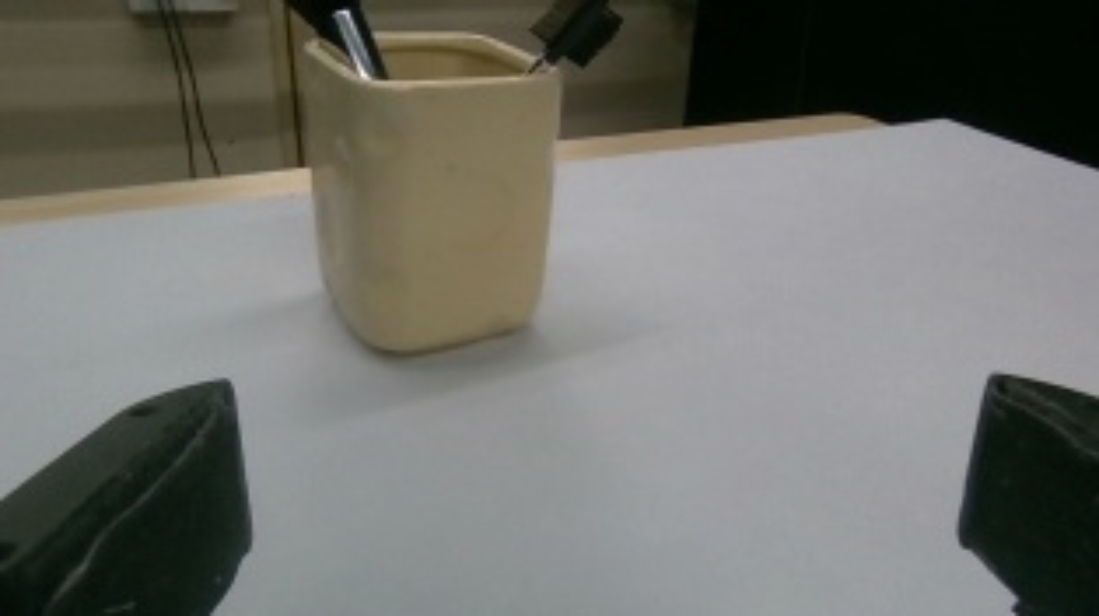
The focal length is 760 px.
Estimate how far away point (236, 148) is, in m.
1.441
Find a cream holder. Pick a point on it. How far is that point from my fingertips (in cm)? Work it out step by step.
Where the fingertips would meet: pixel (599, 400), depth ≈ 11.2 cm
Cream holder: pixel (432, 190), depth ≈ 26.5 cm
Forward = object depth - fingertip depth = 26.5 - 11.2 = 15.3 cm
Right of the fingertips ≈ -4.4 cm
Down from the fingertips ≈ -6.4 cm
Straight-line distance = √(forward² + right² + down²) = √(15.3² + (-4.4)² + (-6.4)²) = 17.2 cm
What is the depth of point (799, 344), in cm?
33.9
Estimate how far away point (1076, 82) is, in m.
1.071
